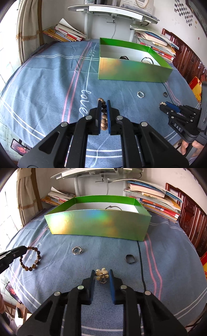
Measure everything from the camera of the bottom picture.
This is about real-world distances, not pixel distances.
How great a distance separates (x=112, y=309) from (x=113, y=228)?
15.8cm

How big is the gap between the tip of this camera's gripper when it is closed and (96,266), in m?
0.024

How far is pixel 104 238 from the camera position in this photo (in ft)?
0.645

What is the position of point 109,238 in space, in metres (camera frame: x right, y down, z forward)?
(0.017, -0.031, 0.195)

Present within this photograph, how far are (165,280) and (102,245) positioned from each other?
0.529 ft

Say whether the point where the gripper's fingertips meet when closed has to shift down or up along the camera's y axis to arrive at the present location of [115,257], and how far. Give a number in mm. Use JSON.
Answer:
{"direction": "up", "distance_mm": 25}

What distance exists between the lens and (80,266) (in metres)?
0.148

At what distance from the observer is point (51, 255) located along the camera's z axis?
0.166m

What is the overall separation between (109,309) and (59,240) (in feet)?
0.676

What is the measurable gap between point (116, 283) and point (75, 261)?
0.330 ft

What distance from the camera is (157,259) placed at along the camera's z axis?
14.9 centimetres

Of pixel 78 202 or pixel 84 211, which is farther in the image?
pixel 78 202

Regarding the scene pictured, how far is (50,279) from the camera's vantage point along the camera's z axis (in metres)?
0.127

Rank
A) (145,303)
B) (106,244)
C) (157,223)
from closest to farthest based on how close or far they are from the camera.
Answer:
1. (145,303)
2. (106,244)
3. (157,223)

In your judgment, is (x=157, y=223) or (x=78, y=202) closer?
(x=157, y=223)

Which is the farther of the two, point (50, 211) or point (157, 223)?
point (157, 223)

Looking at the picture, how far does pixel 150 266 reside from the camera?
140 mm

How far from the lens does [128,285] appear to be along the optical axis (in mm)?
119

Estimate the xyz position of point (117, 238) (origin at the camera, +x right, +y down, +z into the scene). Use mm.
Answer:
(37, -32, 194)

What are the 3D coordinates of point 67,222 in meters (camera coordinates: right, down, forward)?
(-0.090, -0.075, 0.179)

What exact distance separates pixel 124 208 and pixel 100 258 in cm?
26.3

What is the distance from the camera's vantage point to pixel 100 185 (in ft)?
1.465

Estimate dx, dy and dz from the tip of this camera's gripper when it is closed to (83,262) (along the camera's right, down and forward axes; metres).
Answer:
(-0.038, -0.016, 0.024)

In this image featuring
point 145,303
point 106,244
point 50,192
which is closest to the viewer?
point 145,303

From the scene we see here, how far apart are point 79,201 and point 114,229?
264mm

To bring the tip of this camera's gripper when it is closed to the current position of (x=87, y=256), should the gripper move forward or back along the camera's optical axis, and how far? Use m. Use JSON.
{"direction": "forward", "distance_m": 0.033}

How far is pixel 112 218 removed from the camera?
0.155m
